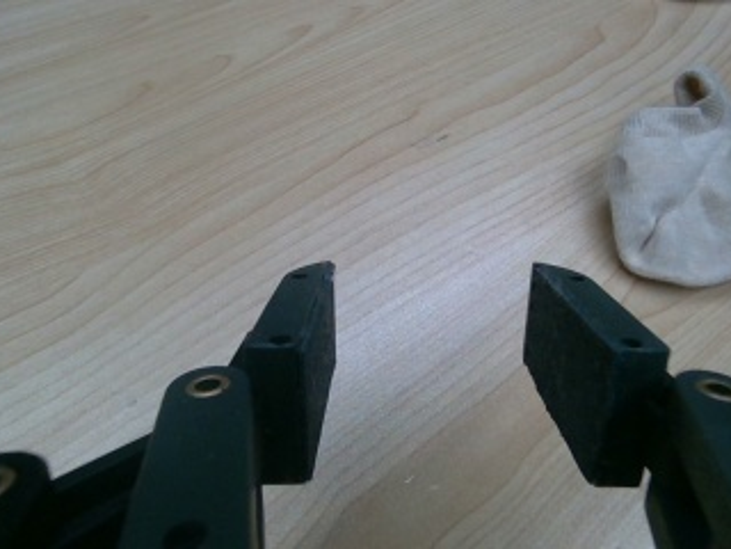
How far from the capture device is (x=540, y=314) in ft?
0.323

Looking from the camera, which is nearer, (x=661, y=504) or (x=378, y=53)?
(x=661, y=504)

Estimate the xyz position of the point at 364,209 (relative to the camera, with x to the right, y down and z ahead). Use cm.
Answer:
(0.0, -2.6, 19.8)

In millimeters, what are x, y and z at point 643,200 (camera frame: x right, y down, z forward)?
(103, -28, 180)

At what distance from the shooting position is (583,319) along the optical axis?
0.260 feet

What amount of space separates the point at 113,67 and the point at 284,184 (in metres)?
0.126

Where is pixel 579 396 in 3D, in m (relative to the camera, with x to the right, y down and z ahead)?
(0.035, 0.020, 0.081)

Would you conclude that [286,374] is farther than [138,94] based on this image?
No

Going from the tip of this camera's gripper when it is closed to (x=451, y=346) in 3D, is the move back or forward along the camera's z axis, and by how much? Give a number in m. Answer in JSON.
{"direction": "forward", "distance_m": 0.050}

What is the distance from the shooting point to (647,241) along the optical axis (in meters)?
0.178

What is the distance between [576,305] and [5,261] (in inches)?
7.76

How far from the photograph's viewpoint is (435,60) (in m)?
0.257

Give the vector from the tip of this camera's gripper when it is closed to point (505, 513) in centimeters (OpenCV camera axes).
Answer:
(2.5, 5.8, 2.1)

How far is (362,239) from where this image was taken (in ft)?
0.622

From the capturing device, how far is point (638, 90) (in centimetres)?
24.1

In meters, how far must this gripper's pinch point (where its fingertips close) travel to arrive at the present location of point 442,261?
0.073

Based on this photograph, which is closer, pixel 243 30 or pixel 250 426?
pixel 250 426

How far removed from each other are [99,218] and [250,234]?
6.1 cm

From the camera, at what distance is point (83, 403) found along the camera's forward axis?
6.09 inches

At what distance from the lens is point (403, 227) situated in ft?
0.632

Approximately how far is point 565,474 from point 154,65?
26.0cm

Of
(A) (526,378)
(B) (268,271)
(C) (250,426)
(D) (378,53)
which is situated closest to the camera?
(C) (250,426)

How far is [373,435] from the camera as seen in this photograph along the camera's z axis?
147 mm

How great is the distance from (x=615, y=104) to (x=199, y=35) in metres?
0.219

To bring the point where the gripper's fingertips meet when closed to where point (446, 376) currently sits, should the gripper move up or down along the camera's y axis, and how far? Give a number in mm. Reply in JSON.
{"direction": "down", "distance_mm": 25}

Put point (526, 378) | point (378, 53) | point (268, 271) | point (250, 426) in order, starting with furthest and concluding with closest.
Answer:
1. point (378, 53)
2. point (268, 271)
3. point (526, 378)
4. point (250, 426)

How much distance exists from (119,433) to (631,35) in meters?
0.311
